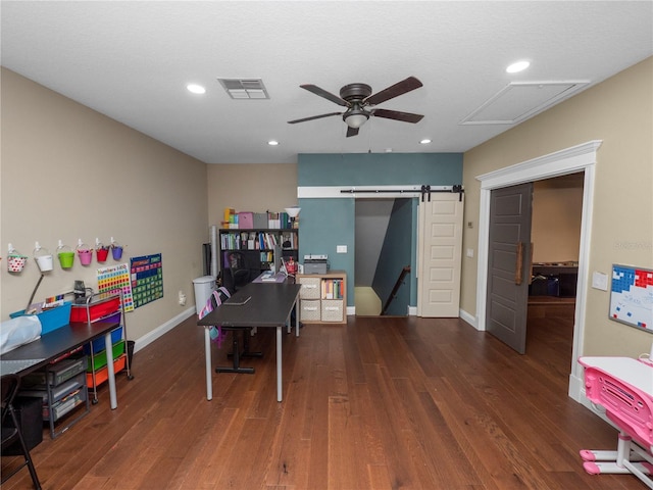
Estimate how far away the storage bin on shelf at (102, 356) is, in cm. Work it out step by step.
Endpoints: (84, 351), (125, 351)
Actual size ≈ 38.1 cm
Apparent size = 125 - 84 = 41 px
Focal length ≈ 270 px
Distance from the camera = focal length · actual size / apparent size = 270 · 38.1 / 41 = 250.9 cm
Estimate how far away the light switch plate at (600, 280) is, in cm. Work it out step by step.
Endpoints: (600, 272), (600, 290)
Actual size ≈ 15.5 cm
Apparent size = 290 - 272 = 18 px
Distance from the camera = focal length · actual size / apparent size = 270 · 15.5 / 18 = 232.5 cm
